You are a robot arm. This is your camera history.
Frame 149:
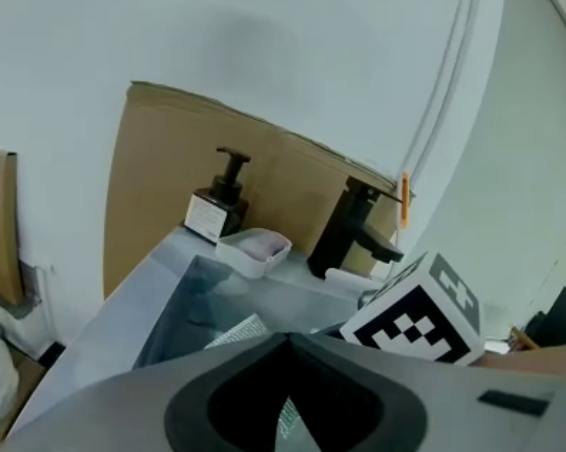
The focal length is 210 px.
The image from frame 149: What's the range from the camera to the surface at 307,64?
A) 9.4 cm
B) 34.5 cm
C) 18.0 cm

B) 34.5 cm

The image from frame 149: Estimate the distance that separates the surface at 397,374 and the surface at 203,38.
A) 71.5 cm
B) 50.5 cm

B) 50.5 cm

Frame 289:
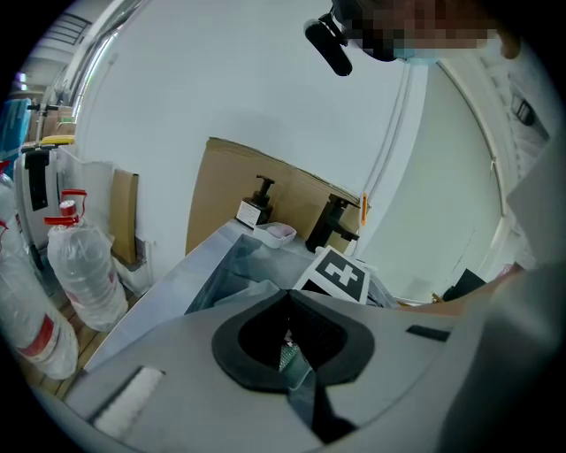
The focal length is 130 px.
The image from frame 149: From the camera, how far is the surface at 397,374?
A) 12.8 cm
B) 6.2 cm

B) 6.2 cm

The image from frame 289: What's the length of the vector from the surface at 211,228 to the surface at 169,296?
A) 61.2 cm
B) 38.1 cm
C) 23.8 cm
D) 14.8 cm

B) 38.1 cm

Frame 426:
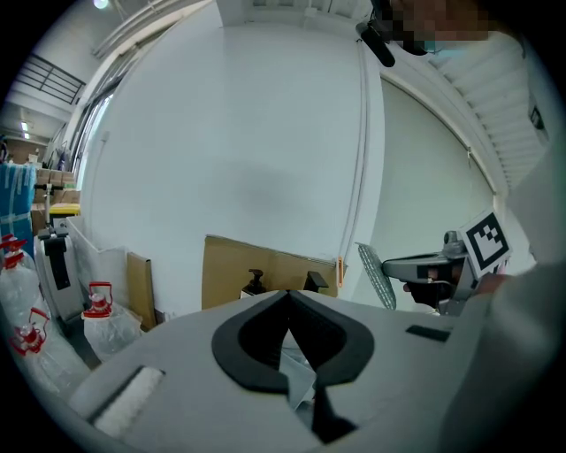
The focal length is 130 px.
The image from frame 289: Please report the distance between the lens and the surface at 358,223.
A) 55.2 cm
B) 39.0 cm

B) 39.0 cm

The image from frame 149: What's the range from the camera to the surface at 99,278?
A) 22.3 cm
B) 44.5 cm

B) 44.5 cm

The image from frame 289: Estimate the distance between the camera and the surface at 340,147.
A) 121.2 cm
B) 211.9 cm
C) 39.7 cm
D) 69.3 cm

C) 39.7 cm

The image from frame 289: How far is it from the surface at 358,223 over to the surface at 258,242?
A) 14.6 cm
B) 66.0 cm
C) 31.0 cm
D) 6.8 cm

C) 31.0 cm

